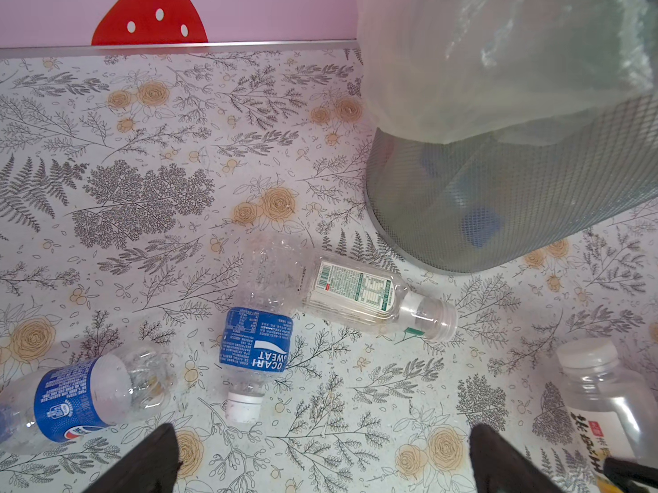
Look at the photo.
With image x growing to the right, if the target is the blue-capped bottle at <63, 401> and the gripper is at the Pocari Sweat bottle at <255, 341>, is the error (target x minus gripper x) negative or positive? Answer: Negative
Were the wrist camera rolled upside down about its lens axis, would the blue-capped bottle at <63, 401> show up to the left or right of the Pocari Sweat bottle at <255, 341>? Answer: Right
